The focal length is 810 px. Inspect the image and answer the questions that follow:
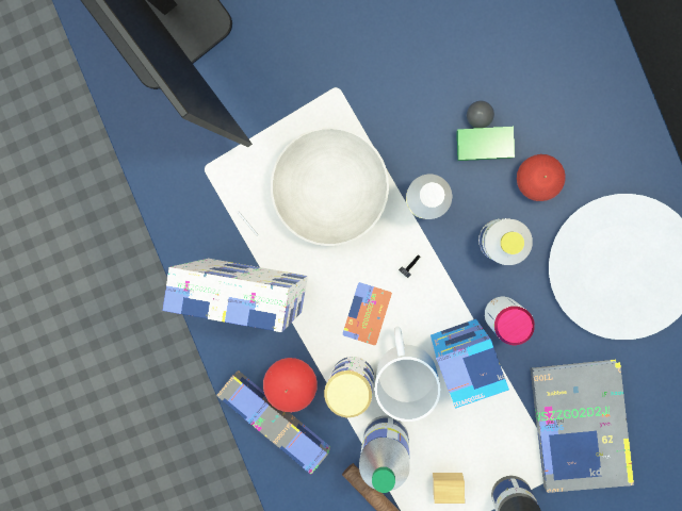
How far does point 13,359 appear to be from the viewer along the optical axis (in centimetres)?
203.2

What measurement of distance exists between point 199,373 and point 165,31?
3.548 feet

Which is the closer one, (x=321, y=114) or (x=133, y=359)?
(x=321, y=114)

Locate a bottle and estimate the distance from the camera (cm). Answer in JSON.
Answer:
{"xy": [505, 241], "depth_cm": 108.6}

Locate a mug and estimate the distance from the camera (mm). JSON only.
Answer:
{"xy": [406, 381], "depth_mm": 1236}

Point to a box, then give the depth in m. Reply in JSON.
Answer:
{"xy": [274, 423], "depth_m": 1.215}

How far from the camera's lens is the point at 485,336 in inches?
41.47

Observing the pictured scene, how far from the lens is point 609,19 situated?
119.3 centimetres

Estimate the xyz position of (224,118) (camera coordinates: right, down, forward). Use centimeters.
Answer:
(-14.8, -17.4, 103.1)

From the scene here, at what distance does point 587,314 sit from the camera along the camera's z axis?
120.4 cm

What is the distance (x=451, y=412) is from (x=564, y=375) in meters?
0.175

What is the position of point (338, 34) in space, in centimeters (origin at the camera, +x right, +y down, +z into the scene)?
(-0.4, -33.1, 122.2)

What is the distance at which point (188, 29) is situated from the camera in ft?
4.027

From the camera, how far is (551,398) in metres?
1.200

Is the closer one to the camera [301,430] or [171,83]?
[171,83]

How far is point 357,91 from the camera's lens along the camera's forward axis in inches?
48.18

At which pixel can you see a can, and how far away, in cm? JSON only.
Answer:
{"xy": [509, 320], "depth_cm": 109.1}

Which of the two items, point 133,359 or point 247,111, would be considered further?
point 133,359

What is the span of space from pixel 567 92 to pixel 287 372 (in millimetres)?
579

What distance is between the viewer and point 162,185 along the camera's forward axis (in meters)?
1.252

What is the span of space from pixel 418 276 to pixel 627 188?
12.94 inches
